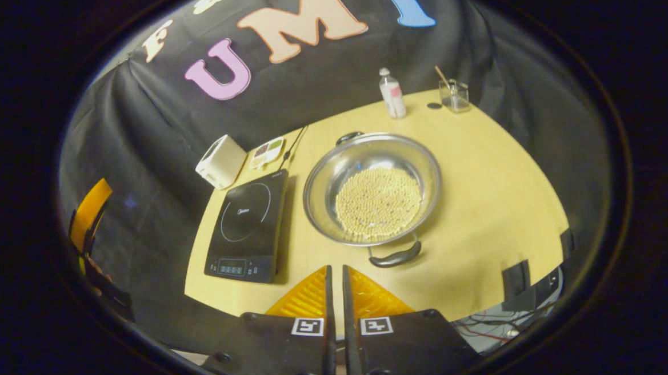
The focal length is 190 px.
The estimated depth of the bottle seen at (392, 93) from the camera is 486 mm.
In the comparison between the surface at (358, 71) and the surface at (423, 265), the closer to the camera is the surface at (423, 265).
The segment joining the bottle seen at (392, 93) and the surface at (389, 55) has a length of 232 mm.
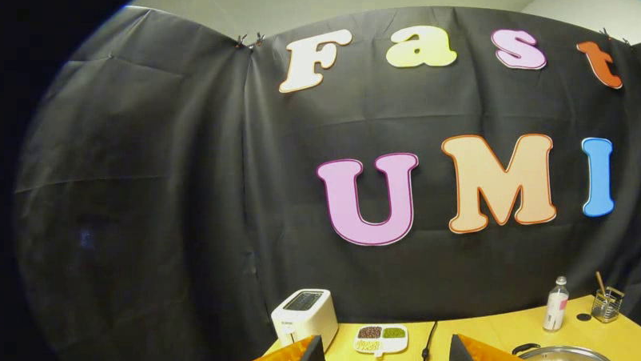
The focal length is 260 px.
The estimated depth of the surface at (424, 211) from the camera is 717 mm.
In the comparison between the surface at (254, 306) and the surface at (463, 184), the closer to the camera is the surface at (463, 184).
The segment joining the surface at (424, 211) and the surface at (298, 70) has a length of 752 mm.
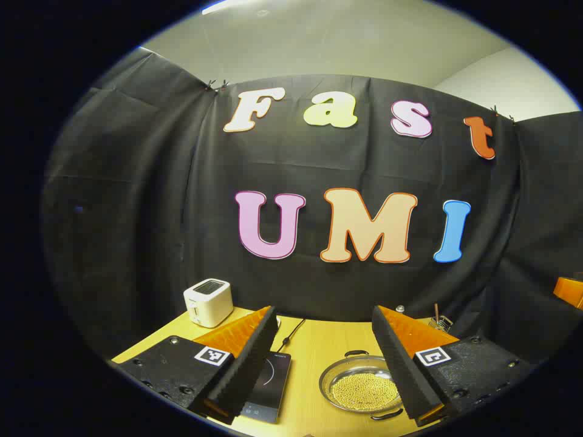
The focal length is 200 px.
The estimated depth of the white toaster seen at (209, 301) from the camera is 624 mm.
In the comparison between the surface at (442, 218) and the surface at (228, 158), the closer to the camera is the surface at (442, 218).
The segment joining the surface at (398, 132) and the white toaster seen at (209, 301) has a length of 1101 mm.
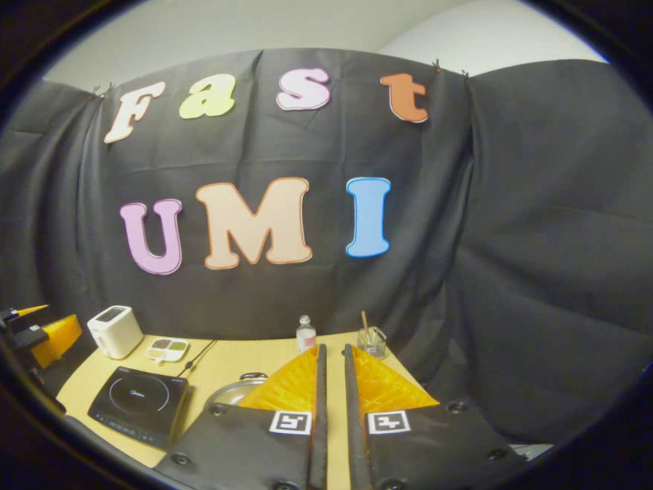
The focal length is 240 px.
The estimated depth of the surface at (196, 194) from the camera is 740 mm.
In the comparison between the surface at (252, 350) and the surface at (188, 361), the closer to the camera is the surface at (188, 361).
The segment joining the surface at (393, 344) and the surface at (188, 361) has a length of 892 mm.
